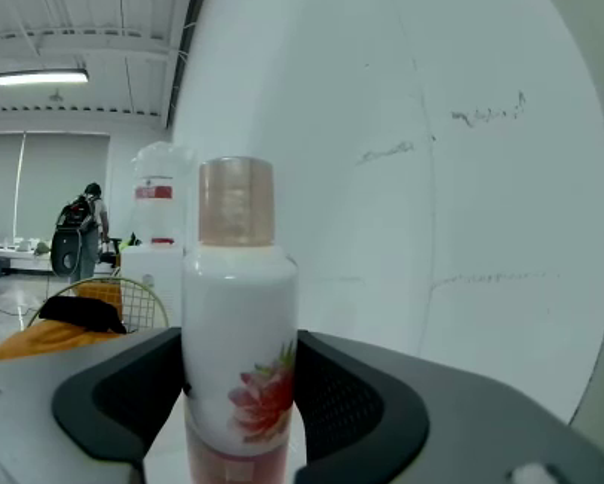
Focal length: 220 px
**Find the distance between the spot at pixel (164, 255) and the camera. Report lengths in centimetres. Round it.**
82 cm

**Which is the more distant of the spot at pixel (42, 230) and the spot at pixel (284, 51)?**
the spot at pixel (42, 230)

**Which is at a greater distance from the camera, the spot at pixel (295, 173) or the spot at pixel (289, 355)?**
the spot at pixel (295, 173)

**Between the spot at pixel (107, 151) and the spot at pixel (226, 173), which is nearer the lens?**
the spot at pixel (226, 173)

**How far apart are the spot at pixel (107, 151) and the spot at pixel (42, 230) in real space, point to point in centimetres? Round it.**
158 cm

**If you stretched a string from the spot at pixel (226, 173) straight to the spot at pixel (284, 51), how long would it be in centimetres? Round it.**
29 cm

